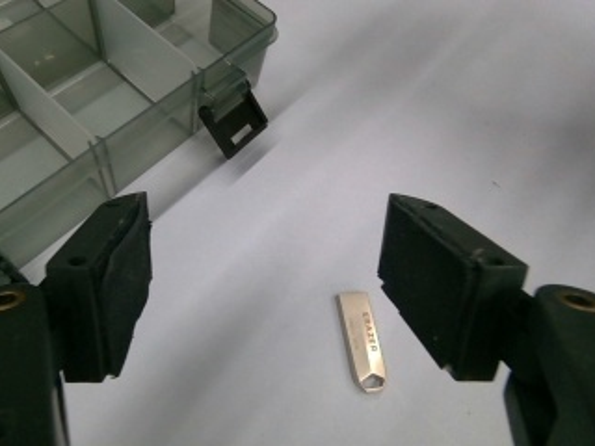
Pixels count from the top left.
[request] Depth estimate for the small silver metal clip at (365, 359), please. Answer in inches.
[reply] Maybe 6.1in.
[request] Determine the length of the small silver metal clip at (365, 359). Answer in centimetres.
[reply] close to 3.8cm
